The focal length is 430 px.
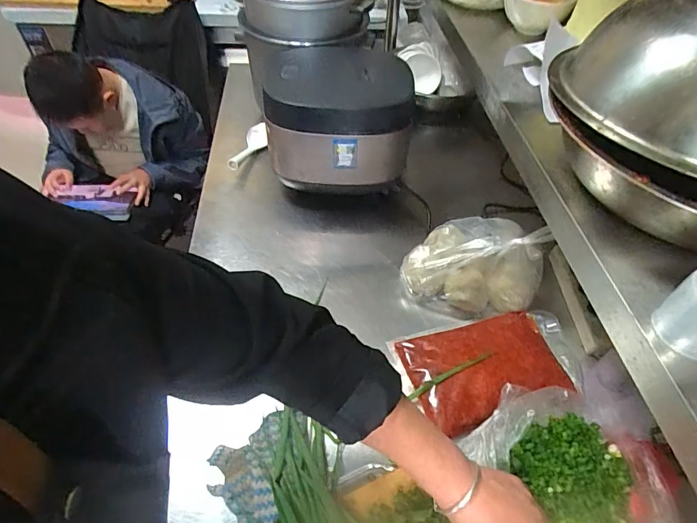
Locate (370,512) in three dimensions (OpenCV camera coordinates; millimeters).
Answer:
(27, 313, 531)

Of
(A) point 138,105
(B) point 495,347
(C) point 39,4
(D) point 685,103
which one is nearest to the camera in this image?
(D) point 685,103

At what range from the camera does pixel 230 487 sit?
1.773 ft

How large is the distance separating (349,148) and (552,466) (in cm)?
59.7

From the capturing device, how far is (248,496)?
0.53 metres

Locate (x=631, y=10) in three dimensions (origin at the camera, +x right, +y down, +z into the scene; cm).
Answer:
(24.7, -22.0, 37.8)

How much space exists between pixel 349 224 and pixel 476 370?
41.7cm

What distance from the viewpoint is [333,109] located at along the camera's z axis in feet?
2.45

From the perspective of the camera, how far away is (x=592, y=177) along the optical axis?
0.43 metres

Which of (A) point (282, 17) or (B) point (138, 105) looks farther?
(B) point (138, 105)

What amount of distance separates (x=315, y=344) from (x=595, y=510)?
420mm

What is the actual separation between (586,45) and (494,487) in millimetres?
435

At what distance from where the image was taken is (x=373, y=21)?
149.9 centimetres

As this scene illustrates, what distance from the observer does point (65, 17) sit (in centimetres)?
144.1

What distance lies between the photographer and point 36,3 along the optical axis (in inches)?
56.31

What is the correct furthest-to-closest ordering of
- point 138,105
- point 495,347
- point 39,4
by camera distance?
point 39,4, point 138,105, point 495,347

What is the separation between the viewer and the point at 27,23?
1455 mm

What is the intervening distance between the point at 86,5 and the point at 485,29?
137.3 cm

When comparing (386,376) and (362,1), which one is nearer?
(386,376)

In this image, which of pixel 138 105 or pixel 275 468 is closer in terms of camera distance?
pixel 275 468

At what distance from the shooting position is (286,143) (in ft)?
2.70

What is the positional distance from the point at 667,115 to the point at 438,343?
43.5 centimetres

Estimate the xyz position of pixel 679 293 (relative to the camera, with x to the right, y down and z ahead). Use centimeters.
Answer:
(25.2, 2.5, 32.5)
